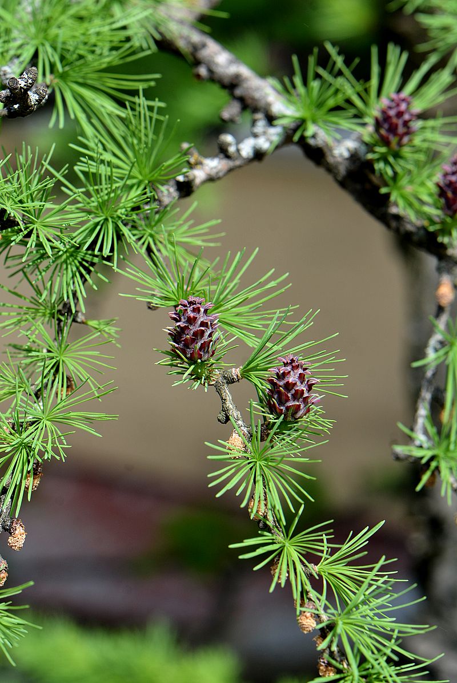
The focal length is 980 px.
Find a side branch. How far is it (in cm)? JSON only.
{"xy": [224, 159], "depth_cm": 23.1}
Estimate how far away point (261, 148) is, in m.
0.235
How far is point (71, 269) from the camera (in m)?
0.198
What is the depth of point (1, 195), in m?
0.184
